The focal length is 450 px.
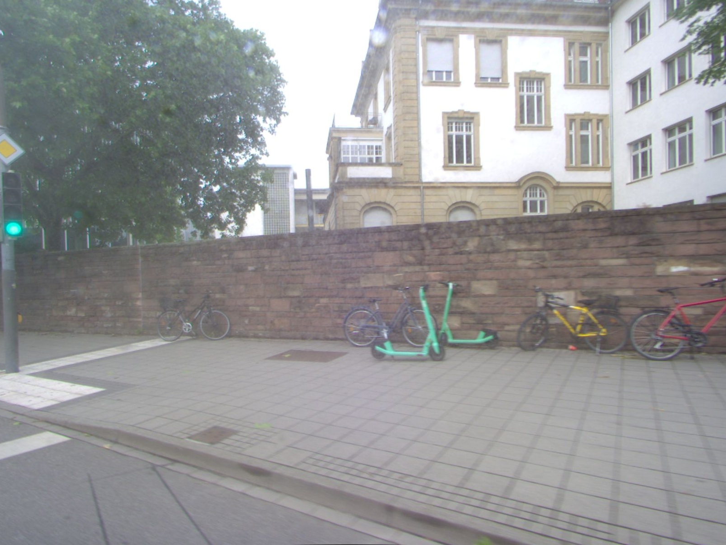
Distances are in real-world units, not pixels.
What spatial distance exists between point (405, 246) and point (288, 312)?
118 inches

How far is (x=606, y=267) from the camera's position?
24.7 feet

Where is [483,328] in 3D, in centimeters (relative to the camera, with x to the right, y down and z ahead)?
(221, 99, 822)

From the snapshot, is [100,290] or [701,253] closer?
[701,253]

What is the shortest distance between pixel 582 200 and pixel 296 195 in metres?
34.5

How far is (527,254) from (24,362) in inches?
382

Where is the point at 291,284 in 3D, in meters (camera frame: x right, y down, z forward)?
(-1.57, 0.26, 9.72)

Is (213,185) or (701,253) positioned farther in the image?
(213,185)

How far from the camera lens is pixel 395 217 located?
78.0 ft

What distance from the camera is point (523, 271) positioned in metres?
8.00

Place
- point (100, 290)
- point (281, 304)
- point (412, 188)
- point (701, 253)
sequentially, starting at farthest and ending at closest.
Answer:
point (412, 188)
point (100, 290)
point (281, 304)
point (701, 253)

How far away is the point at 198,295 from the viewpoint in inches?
420

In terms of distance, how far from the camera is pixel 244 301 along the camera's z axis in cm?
1017

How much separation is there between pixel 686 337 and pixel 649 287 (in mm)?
1058

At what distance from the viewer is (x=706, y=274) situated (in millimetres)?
7059

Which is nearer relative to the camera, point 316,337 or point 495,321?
point 495,321

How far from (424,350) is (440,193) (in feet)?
56.1

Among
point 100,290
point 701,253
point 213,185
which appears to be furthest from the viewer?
point 213,185

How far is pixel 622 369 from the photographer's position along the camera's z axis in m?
6.22

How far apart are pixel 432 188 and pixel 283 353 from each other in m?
17.5

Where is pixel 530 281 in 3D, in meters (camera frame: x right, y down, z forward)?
(2.94, 0.16, 7.95)

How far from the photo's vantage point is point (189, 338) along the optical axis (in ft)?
33.9

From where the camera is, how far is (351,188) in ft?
76.5
